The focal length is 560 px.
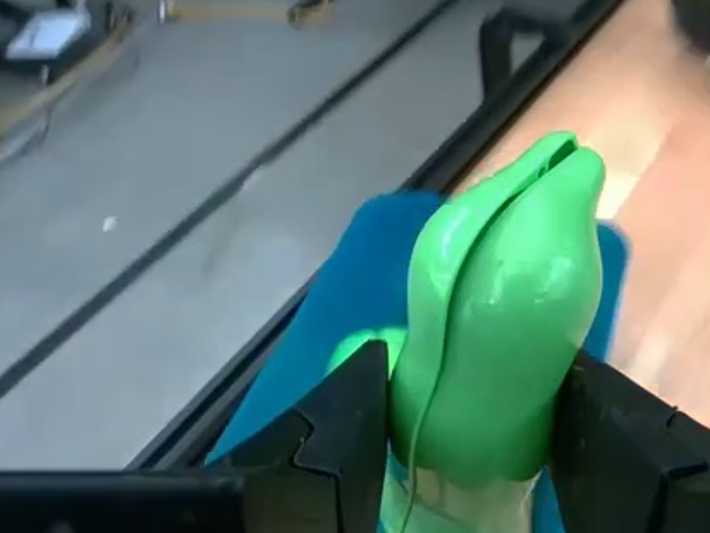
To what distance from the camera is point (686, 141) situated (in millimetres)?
342

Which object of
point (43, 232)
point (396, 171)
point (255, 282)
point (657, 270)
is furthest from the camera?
point (43, 232)

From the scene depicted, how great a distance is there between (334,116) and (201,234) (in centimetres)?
64.3

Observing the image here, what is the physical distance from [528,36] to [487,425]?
16.47 inches

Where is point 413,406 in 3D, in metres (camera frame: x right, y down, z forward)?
(0.010, 0.023, 0.090)

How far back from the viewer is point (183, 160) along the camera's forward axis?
2.05m

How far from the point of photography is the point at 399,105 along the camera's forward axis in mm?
1953

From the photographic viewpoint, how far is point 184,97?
2.36 metres

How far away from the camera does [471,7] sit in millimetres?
2304

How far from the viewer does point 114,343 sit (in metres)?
1.54

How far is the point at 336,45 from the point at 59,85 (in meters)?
1.35

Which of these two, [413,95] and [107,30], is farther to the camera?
[107,30]

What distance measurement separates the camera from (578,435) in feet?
0.26

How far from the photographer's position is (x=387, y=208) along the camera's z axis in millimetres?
272

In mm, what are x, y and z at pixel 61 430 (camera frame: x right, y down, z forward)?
(-692, 390, 1389)

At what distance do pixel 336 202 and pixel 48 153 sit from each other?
1.33 meters

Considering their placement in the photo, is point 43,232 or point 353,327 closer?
point 353,327
